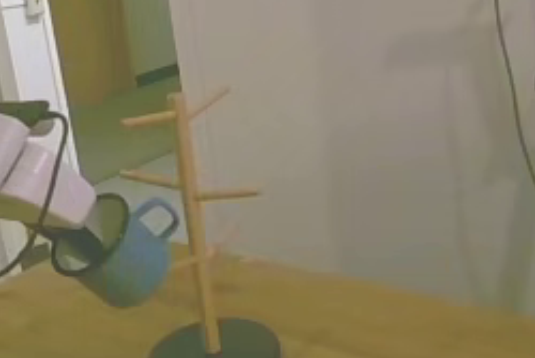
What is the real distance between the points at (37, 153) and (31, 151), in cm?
0.6
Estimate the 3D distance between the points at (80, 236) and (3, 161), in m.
0.163
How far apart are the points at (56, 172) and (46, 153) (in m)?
0.018
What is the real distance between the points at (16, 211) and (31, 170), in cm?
7.5
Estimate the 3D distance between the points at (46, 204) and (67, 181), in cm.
2.7
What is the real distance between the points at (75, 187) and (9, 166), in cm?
5.9
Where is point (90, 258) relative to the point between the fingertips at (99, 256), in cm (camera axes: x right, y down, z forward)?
-0.5, -0.1, -1.9
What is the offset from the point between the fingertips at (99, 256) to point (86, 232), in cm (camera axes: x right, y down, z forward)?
-0.8, -2.6, -2.7
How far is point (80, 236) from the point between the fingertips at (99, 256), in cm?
4.3
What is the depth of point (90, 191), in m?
0.704
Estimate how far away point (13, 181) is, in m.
0.671
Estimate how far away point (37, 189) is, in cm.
67.3
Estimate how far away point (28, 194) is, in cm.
66.9
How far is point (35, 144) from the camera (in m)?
0.685
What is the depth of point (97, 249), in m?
0.821
